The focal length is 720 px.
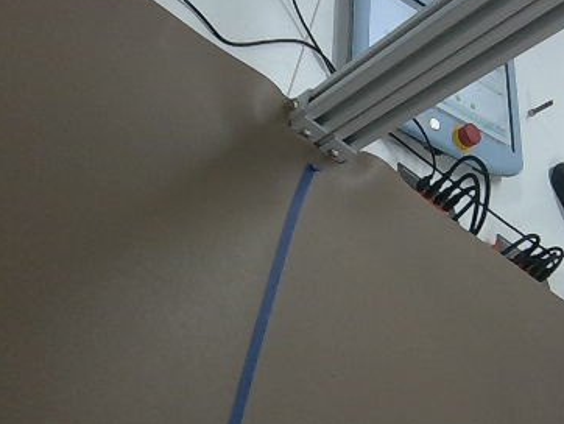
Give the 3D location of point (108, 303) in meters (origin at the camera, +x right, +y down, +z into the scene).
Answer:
(-0.113, 0.059, 0.478)

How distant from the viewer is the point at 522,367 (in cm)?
70.7

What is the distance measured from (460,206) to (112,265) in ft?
1.680

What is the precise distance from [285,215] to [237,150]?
0.216ft

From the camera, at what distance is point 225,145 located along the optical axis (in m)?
0.578

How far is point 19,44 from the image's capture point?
502 mm

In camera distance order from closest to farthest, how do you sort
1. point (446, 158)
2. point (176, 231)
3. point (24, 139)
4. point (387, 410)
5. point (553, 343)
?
point (24, 139) < point (176, 231) < point (387, 410) < point (553, 343) < point (446, 158)

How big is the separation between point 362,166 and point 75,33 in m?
0.273

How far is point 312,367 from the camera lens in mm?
558

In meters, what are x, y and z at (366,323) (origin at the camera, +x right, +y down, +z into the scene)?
(0.071, 0.094, 0.605)

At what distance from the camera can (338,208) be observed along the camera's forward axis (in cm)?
62.9

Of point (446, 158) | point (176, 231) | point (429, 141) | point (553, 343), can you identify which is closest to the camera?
point (176, 231)

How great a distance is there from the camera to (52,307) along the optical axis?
1.497ft

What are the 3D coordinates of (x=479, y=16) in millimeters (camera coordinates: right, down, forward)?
(133, -132, 482)

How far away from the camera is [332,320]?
58.4cm

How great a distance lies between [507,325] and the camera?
2.347 feet

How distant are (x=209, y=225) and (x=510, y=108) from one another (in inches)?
24.29

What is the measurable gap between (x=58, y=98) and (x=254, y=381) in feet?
0.791

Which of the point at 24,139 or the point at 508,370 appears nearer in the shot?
the point at 24,139

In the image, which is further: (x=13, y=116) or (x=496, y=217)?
(x=496, y=217)

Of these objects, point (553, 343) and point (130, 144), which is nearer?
point (130, 144)

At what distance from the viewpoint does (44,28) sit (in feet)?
1.697

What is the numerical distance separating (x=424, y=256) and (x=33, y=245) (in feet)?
1.181
